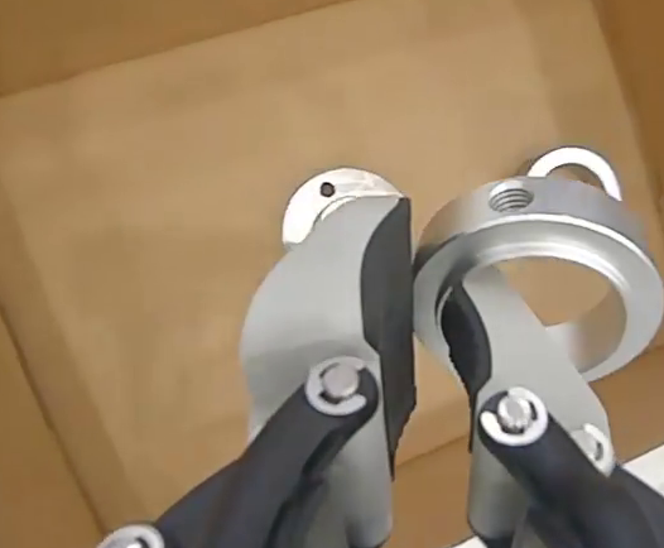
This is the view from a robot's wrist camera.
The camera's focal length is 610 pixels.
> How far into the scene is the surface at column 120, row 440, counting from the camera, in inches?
10.3 inches.
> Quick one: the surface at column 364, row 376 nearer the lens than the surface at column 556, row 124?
Yes.
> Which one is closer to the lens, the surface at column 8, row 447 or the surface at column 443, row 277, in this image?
The surface at column 443, row 277.
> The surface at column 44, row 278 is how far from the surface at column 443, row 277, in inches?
7.7 inches.
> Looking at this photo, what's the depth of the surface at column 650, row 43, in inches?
9.7 inches.
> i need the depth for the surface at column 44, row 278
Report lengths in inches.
10.1 inches.
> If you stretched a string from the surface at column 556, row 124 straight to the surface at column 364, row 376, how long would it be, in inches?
9.0 inches.
